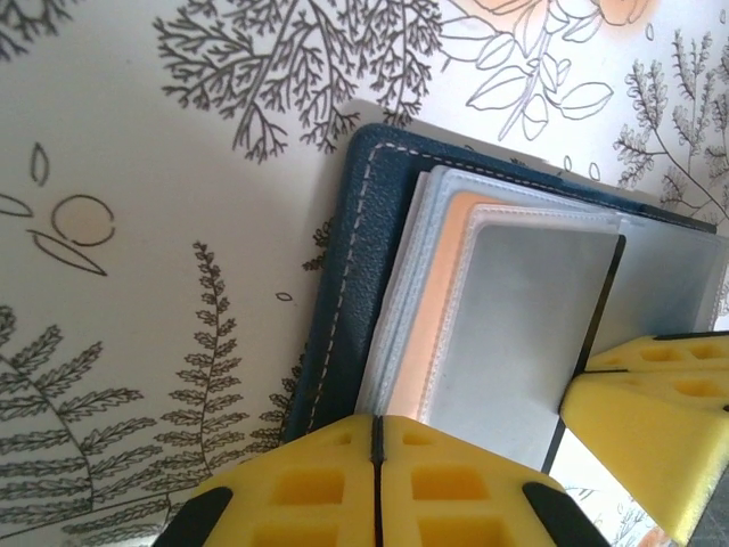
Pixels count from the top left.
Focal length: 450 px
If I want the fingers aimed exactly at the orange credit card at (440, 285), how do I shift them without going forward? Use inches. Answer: Right by 0.5 inches and up by 1.2 inches.
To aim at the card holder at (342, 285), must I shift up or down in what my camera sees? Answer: Up.
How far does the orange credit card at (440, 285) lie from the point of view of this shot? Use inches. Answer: 3.6 inches.
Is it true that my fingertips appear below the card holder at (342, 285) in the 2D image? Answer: Yes.
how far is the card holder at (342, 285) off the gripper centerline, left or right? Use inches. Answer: Left by 0.3 inches.
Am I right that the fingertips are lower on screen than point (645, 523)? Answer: No.
